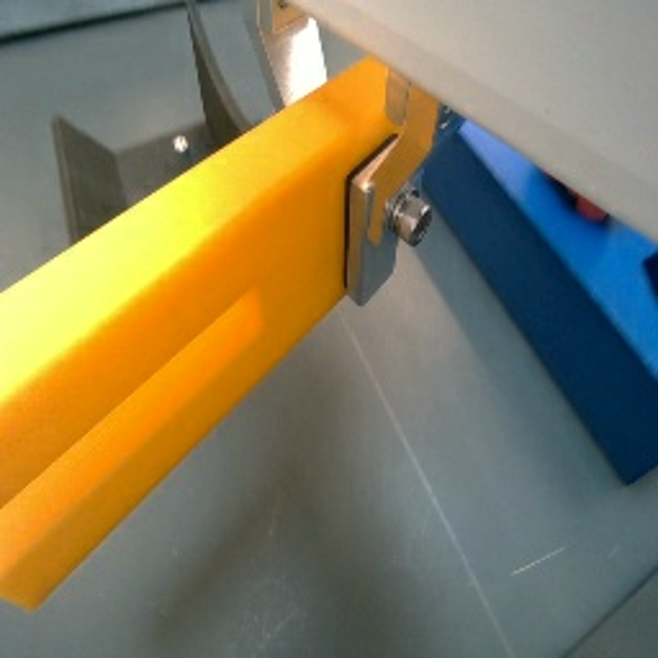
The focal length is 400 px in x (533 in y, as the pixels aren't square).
<question>How far away from the viewer does pixel (x=273, y=515) sit?</question>
<answer>19.1cm.</answer>
<question>distance camera pixel (x=533, y=206)</question>
<answer>21.7cm.</answer>
<question>Need depth of pixel (x=106, y=140) from the camera.</question>
<answer>30.9cm.</answer>
<question>Kindly provide the distance between pixel (x=52, y=214) and pixel (x=376, y=505).</question>
<answer>25.7cm.</answer>
